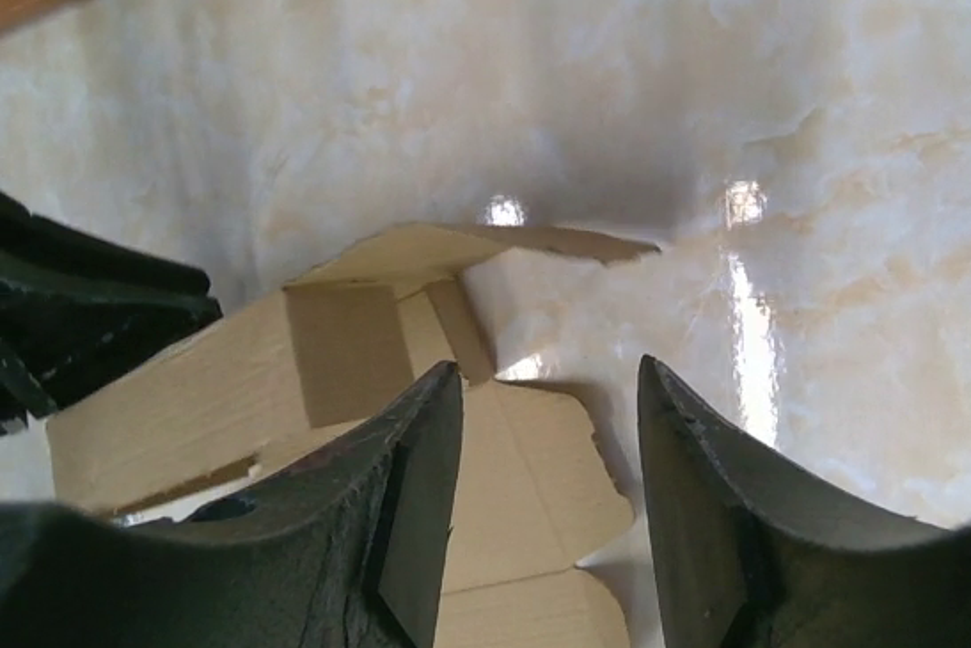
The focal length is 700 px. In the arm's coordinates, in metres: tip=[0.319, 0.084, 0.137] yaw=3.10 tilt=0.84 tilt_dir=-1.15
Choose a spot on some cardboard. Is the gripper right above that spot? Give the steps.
Cardboard: at (290, 371)
Going straight down, the gripper lands at: (703, 292)
Offset right in the image: about -0.110 m
Offset up in the image: about -0.021 m
Image right, in the arm's axes = (cos(yaw), sin(yaw)) = (cos(3.10), sin(3.10)) = (-0.999, 0.042)
Image up, in the arm's axes = (-sin(yaw), cos(yaw)) = (-0.042, -0.999)
Move = offset right * image right + offset up * image up = -0.110 * (-0.999, 0.042) + (-0.021) * (-0.042, -0.999) = (0.111, 0.016) m
Goal = tip + move = (0.319, 0.084) + (0.111, 0.016) = (0.430, 0.100) m
Distance to move = sqrt(0.111^2 + 0.016^2) = 0.112 m
Lined up (within 0.02 m)? 0.112 >= 0.02, so no
